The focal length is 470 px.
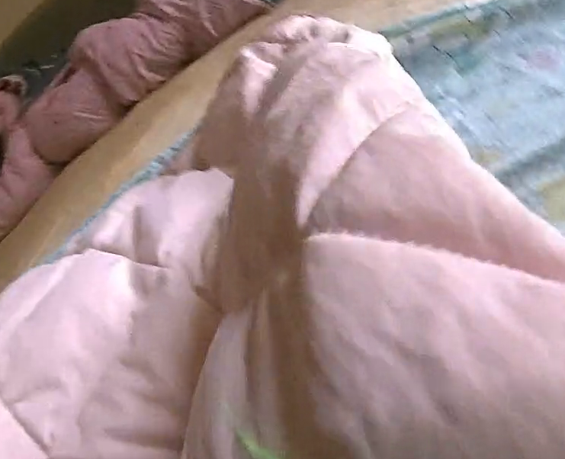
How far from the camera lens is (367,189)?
10.5 cm

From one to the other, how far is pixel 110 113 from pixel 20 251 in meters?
0.511

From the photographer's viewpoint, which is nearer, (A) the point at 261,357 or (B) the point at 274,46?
(A) the point at 261,357

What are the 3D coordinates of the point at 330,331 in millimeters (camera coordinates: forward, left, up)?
(72, -7, -16)

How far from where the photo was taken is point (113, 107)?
1267mm

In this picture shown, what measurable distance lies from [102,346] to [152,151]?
530 millimetres

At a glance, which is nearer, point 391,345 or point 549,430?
point 549,430

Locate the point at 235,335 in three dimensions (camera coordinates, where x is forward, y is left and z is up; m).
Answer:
(0.097, 0.010, -0.022)

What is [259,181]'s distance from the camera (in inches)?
5.45

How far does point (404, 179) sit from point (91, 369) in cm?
12.6

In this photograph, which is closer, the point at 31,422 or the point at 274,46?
the point at 31,422

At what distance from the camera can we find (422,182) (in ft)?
0.327

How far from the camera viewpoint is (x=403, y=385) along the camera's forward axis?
58 mm

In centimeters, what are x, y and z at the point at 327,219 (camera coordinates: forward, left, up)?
(10.6, -1.0, 0.2)

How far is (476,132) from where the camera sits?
24.0 centimetres

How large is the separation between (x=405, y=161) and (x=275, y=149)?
0.046 meters

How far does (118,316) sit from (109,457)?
51 millimetres

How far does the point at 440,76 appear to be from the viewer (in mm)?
322

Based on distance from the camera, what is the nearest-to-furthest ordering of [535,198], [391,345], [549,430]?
[549,430] → [391,345] → [535,198]

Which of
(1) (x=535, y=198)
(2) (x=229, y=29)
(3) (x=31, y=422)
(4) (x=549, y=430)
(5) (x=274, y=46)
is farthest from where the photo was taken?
(2) (x=229, y=29)

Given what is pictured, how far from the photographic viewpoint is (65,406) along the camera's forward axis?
150 millimetres

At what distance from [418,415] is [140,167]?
615mm

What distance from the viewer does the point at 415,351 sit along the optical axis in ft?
0.203
